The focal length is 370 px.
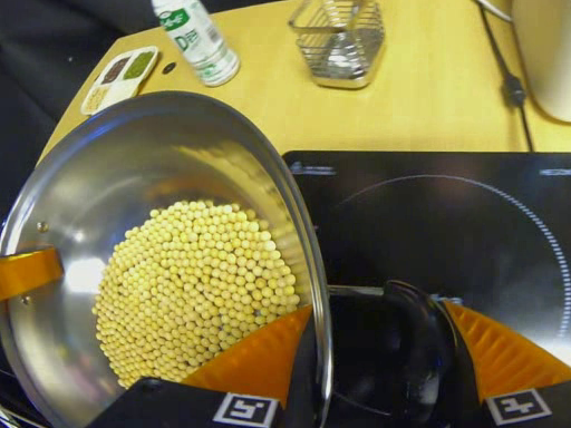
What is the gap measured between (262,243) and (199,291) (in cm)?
5.2

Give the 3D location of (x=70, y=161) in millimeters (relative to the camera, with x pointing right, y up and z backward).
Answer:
(-152, 32, -215)

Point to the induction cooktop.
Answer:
[486,232]

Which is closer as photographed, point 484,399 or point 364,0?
point 484,399

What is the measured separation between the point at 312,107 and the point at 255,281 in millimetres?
245

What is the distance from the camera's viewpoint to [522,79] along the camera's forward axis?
0.276 m

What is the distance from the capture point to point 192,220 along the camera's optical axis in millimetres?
223

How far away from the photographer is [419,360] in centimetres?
10.2

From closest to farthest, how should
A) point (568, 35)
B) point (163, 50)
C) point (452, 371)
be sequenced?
point (452, 371) < point (568, 35) < point (163, 50)

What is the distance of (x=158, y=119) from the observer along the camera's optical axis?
193mm

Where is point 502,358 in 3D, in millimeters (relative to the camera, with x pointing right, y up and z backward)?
(59, -53, -84)

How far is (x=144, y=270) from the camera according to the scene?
0.743ft

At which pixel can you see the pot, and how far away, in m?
(163, 232), 0.230 m

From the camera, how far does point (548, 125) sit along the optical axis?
9.83 inches

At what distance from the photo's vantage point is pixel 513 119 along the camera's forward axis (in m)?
0.264

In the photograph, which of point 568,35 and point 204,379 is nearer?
point 204,379

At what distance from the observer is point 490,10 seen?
32.4 cm

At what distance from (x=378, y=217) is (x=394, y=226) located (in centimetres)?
1.3

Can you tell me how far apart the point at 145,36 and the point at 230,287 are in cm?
66.5
